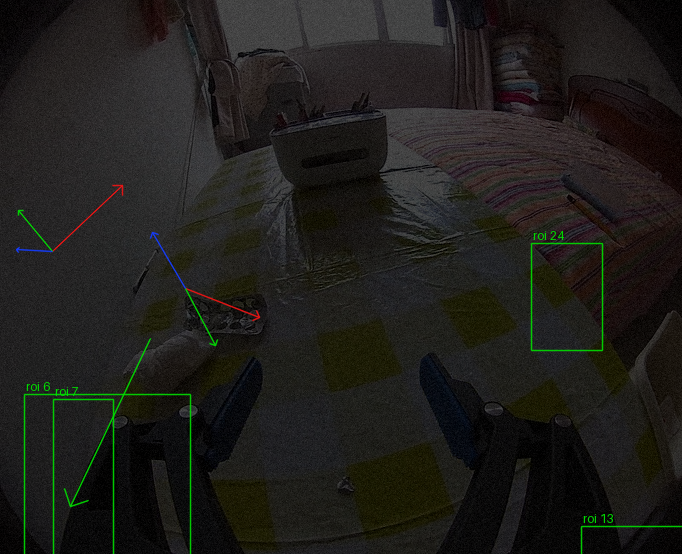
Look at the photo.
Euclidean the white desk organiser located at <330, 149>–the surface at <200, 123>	115.2 centimeters
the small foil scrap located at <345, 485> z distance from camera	13.2 centimeters
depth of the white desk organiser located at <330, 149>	37.3 centimeters
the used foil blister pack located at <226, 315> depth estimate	24.4 centimeters
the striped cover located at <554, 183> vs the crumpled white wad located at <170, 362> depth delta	17.4 centimeters
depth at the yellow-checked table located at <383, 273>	26.5 centimeters
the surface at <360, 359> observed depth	19.8 centimeters
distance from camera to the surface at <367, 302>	23.9 centimeters
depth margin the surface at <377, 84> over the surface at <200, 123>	91.1 centimeters
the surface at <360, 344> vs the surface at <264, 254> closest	The surface at <360, 344>
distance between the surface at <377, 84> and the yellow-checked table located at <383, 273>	257.7 centimeters
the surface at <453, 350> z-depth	18.9 centimeters
